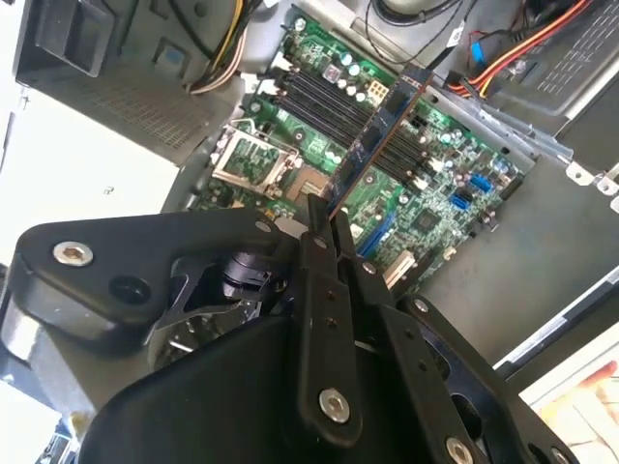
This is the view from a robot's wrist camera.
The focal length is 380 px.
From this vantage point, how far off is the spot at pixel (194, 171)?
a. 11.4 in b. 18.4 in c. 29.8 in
a
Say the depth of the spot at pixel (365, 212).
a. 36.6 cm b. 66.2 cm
a
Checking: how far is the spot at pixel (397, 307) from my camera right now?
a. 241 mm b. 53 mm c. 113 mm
c
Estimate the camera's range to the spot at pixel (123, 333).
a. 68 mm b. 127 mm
a
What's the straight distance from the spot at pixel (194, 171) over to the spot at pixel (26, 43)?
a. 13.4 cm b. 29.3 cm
a
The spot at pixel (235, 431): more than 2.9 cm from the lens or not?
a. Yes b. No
a
